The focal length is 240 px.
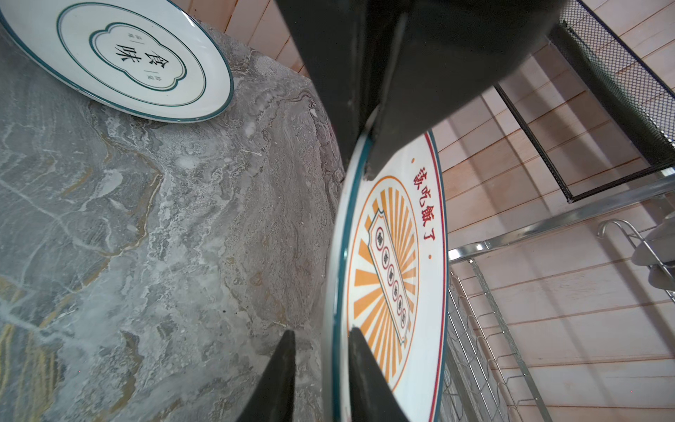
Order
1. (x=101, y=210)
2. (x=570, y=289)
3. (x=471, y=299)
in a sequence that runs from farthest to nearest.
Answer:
(x=471, y=299)
(x=570, y=289)
(x=101, y=210)

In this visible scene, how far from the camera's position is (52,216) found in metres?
0.172

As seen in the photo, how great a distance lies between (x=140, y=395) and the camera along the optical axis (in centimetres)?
16.2

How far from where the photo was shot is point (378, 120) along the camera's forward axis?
6.6 cm

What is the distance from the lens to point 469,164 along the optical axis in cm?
58.0

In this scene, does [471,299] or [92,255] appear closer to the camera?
[92,255]

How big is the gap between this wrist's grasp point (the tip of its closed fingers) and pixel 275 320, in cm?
16.9

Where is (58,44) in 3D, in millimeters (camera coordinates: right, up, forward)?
(-246, 143, 221)

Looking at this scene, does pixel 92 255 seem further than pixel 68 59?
No

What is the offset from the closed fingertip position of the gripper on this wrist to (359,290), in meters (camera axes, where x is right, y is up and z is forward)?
(0.019, 0.013, 0.019)

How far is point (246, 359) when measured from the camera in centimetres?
21.4

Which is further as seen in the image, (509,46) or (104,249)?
(104,249)

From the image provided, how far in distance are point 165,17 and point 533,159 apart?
0.694m

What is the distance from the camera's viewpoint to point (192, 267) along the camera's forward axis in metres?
0.217

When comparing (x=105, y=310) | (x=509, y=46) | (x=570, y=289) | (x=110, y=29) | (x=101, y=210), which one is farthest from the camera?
(x=570, y=289)

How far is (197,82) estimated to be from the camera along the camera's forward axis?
12.11 inches

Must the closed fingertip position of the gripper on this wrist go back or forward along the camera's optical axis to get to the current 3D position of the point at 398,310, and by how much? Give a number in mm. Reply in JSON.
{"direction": "forward", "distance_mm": 66}

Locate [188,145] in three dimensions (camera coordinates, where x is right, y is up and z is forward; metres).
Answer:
(-0.149, 0.065, 0.268)

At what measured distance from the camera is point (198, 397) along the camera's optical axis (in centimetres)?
18.2

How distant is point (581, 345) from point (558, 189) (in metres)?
0.275

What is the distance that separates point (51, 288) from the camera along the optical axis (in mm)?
157

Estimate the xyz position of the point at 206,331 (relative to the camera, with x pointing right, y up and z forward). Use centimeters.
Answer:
(-9.8, -10.0, 20.3)

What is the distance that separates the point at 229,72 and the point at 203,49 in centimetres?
4.6

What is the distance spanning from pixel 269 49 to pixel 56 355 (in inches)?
22.26

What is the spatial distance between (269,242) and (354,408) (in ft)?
0.738

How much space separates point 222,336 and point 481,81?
0.240 meters

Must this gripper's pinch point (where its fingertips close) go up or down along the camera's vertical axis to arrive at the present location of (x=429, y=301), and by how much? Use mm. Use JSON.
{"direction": "down", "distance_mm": 24}
